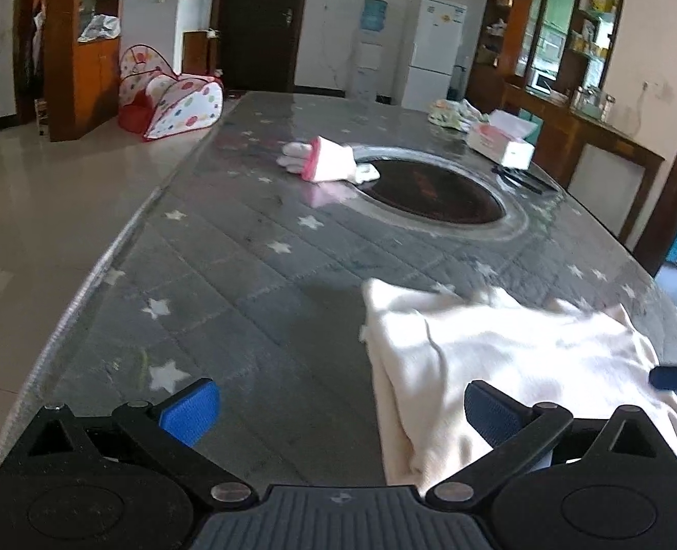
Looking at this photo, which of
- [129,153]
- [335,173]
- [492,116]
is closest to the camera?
[335,173]

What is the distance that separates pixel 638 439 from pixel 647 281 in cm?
51.9

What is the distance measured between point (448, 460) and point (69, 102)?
3.395m

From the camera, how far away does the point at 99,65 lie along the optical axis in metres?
2.458

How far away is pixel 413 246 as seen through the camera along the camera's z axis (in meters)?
0.377

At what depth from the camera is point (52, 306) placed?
3.623 feet

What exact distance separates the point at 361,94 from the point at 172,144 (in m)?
2.344

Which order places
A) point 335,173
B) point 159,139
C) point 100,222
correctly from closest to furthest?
point 335,173, point 100,222, point 159,139

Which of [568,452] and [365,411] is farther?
[365,411]

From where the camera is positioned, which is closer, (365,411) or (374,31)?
(365,411)

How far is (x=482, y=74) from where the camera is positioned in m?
3.666

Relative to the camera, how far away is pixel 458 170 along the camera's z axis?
620 millimetres

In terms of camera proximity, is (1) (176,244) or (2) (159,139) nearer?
(1) (176,244)

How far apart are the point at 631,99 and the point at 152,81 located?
360.2 cm

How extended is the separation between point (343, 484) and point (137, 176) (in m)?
2.271

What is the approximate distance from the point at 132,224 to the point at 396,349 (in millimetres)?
287

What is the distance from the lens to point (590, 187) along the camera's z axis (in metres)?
2.190

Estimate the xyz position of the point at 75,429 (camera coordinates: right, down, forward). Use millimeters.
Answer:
(-63, 36, 70)

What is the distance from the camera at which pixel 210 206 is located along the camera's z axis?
1.273ft

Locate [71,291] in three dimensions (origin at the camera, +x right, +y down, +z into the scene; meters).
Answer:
(-1.004, 0.053, 1.179)

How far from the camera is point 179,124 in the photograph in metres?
2.508

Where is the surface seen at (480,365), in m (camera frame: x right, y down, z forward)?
(0.087, 0.056, 0.219)

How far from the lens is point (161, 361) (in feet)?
0.719
